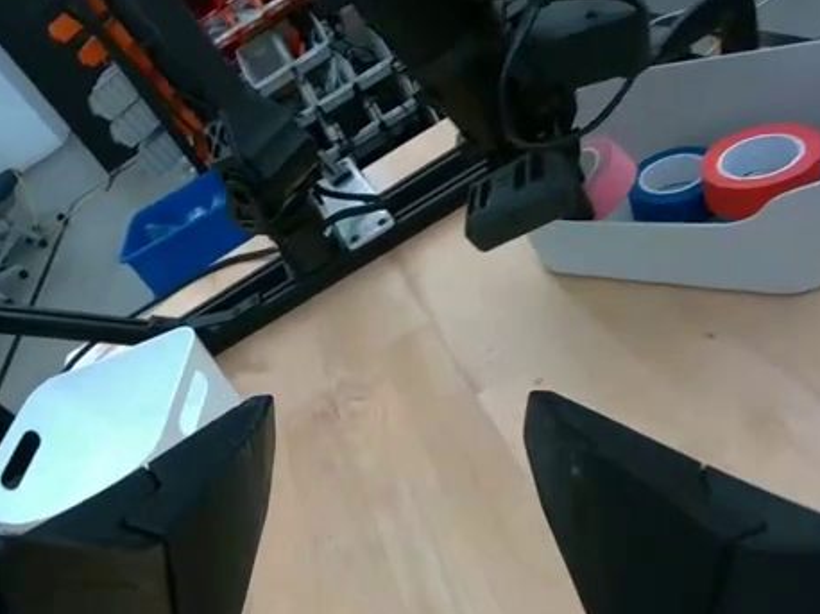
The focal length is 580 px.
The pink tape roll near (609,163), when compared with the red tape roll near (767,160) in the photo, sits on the left.
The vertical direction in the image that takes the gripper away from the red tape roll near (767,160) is down.
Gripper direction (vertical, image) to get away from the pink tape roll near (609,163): down.
